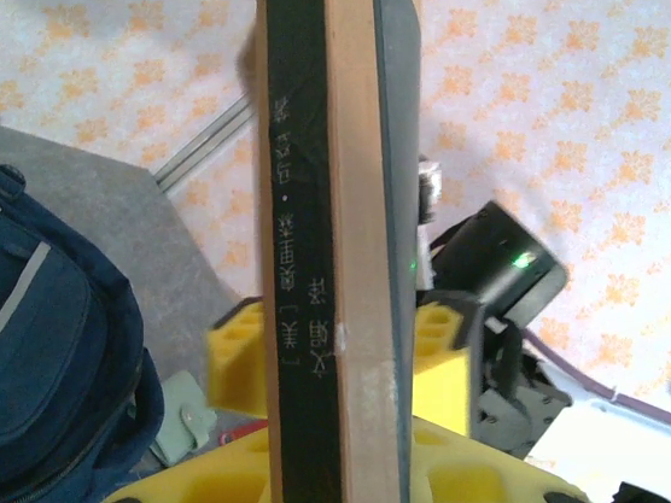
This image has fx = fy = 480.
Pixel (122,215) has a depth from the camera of 70.3 centimeters.
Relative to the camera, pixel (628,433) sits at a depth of 33.1 centimeters.
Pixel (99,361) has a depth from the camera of 41.3 centimeters.
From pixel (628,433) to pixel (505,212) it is 19.9 centimeters.
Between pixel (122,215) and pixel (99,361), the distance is 34.3 centimeters.
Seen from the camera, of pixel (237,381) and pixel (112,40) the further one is pixel (112,40).
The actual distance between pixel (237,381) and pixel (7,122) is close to 60.9 centimeters.
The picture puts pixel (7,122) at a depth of 60.7 centimeters.
